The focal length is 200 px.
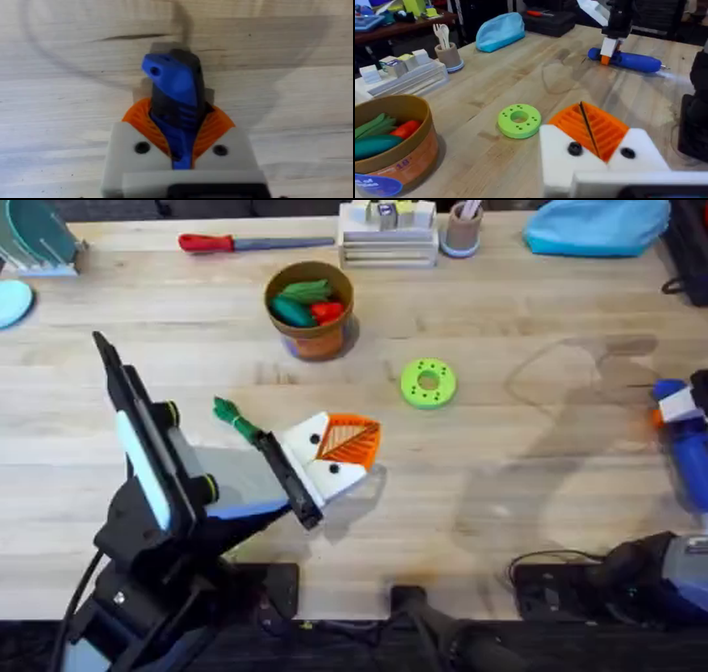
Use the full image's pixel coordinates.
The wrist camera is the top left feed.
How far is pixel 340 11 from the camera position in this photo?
0.159 m

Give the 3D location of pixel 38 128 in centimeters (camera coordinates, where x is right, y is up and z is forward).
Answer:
(-13.8, -3.2, 19.9)

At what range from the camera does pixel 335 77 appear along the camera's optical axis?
19.5 centimetres

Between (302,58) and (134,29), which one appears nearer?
(134,29)

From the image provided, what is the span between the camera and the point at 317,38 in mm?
170

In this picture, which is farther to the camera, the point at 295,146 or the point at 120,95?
the point at 295,146

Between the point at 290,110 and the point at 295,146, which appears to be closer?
the point at 290,110

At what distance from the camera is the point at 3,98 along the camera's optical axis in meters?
0.177

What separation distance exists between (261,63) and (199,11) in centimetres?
7.3

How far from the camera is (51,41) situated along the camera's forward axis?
15.3cm

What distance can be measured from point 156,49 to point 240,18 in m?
0.070

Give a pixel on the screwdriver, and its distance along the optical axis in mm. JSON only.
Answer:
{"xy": [174, 77], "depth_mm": 157}

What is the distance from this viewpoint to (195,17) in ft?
0.499

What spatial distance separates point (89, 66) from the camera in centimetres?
16.7

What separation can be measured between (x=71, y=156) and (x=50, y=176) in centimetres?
4.7

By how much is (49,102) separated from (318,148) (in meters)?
0.310

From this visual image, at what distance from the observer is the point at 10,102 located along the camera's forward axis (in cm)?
18.0

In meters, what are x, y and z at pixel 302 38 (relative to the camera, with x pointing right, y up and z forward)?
(0.104, 0.049, 0.169)
